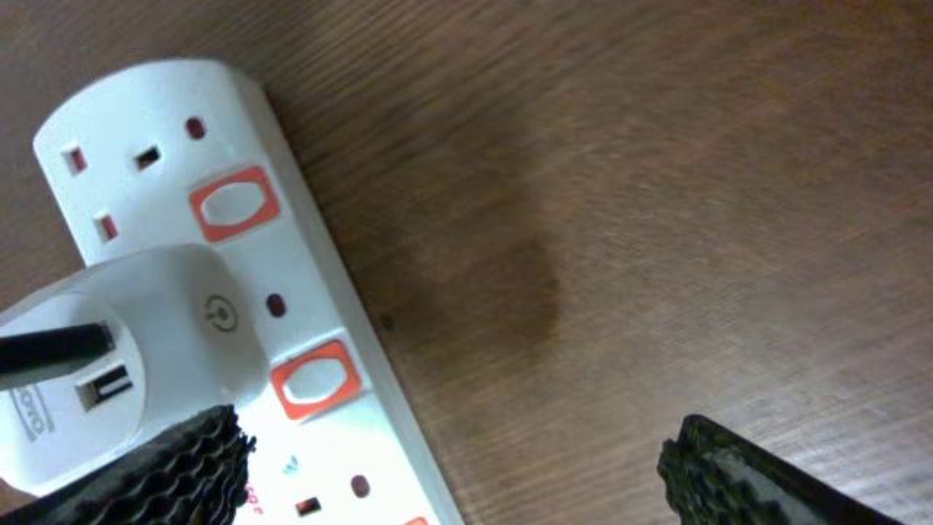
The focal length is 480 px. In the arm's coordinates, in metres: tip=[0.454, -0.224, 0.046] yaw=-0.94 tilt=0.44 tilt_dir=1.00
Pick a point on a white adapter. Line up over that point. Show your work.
White adapter: pixel (182, 365)
Going straight down, the gripper lands at: (490, 371)
Error right in the image ≈ -0.059 m
Error up in the image ≈ 0.012 m
Image right, in the arm's axes = (cos(yaw), sin(yaw)) = (cos(-0.94), sin(-0.94)) = (0.590, -0.808)
Image up, in the arm's axes = (-sin(yaw), cos(yaw)) = (0.808, 0.590)
Move = error right × image right + error up × image up = -0.059 × (0.590, -0.808) + 0.012 × (0.808, 0.590) = (-0.025, 0.055) m
Goal = tip + move = (0.454, -0.224) + (-0.025, 0.055) = (0.429, -0.169) m
Distance to move = √((-0.025)² + 0.055²) = 0.060 m
Lined up before moving (within 0.02 m)? 0.060 ≥ 0.02, so no
